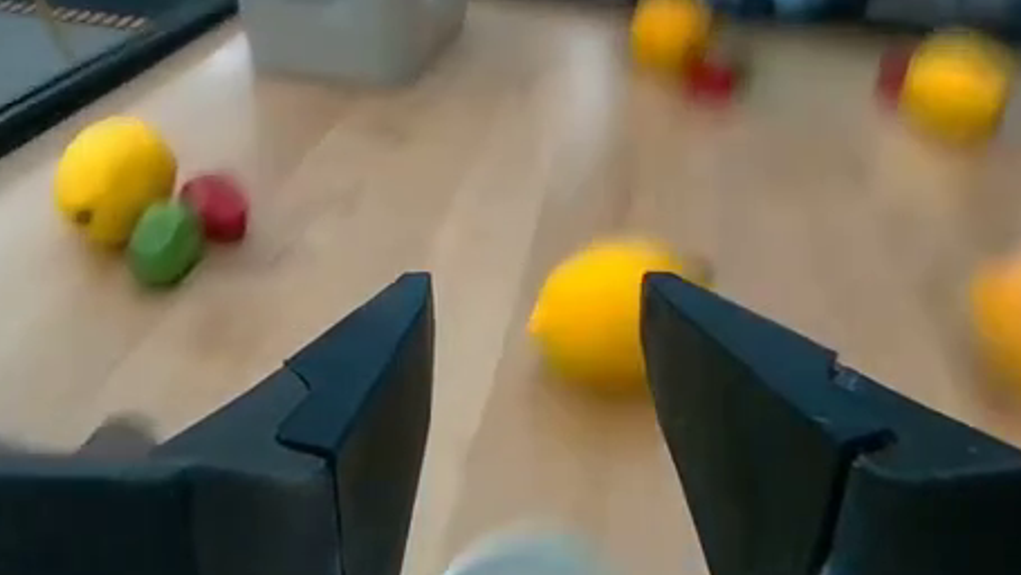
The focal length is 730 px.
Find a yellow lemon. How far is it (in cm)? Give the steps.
Position in the image: (115, 176)
Opposite edges: (70, 221), (155, 131)
Apparent size = sqrt((155 - 70)^2 + (221 - 131)^2) = 124 px
Physical size: about 5.5 cm
Depth = focal length * physical size / apparent size = 730 * 5.5 / 124 = 32.4 cm
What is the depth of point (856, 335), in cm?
31.5
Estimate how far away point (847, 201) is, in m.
0.414
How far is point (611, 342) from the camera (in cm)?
26.3
